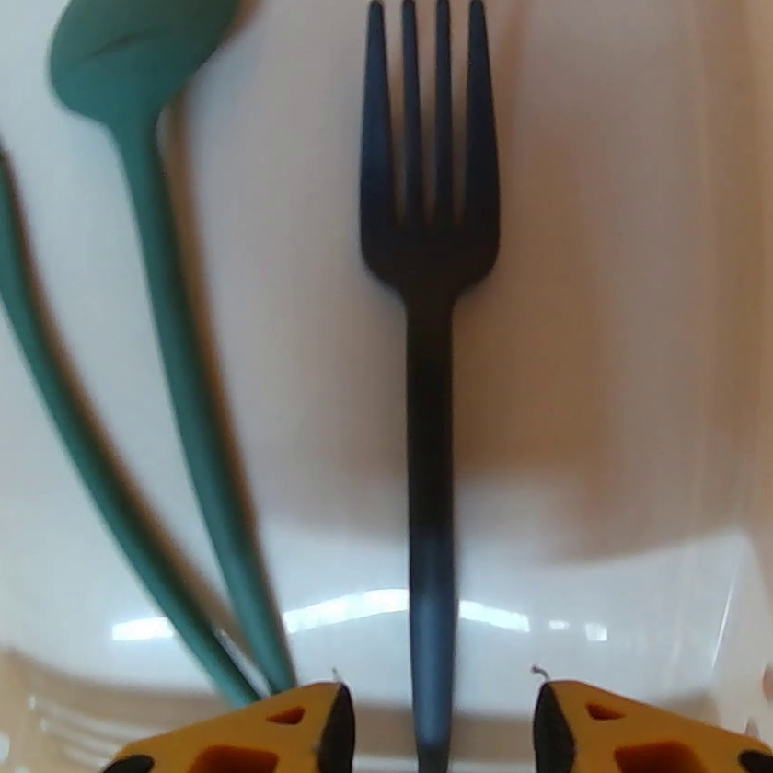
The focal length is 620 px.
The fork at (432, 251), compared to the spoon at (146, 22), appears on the right side in the image.
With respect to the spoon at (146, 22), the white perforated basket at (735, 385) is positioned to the right in the frame.
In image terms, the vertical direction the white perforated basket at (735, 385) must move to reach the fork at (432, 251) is up.
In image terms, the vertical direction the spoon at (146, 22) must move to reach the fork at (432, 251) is down.
